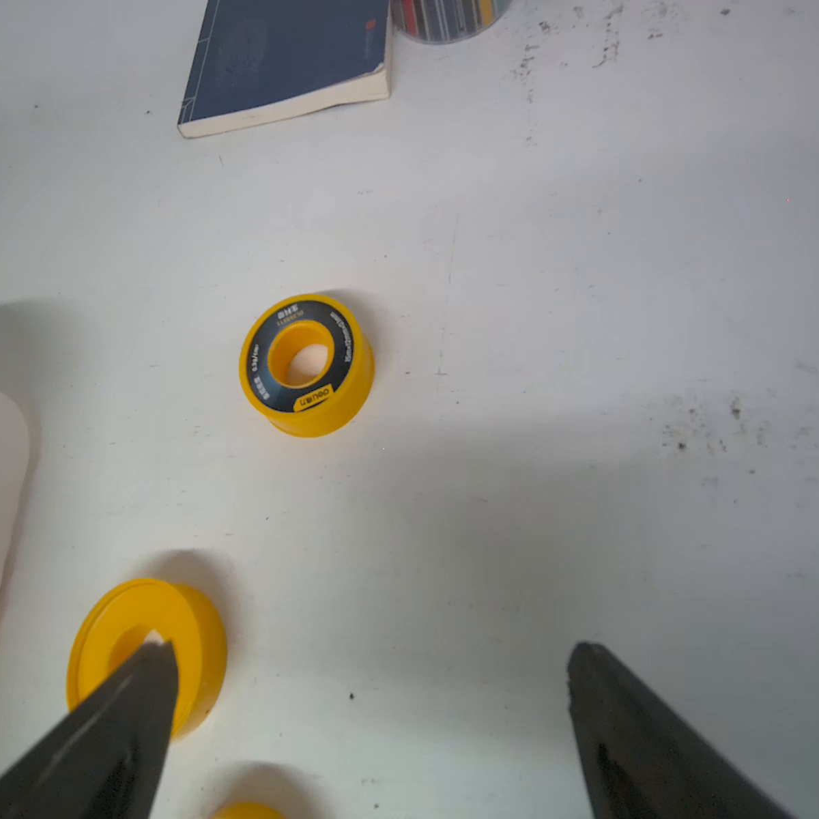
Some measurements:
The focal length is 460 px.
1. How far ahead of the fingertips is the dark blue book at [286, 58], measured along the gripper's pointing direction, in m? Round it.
0.27 m
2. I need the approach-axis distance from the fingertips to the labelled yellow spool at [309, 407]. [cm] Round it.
10 cm
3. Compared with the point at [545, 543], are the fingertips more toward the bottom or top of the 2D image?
bottom
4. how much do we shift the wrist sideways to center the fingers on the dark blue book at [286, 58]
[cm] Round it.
5 cm to the left
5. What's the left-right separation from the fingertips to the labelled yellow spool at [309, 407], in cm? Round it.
2 cm to the left
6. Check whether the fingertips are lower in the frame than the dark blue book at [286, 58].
yes
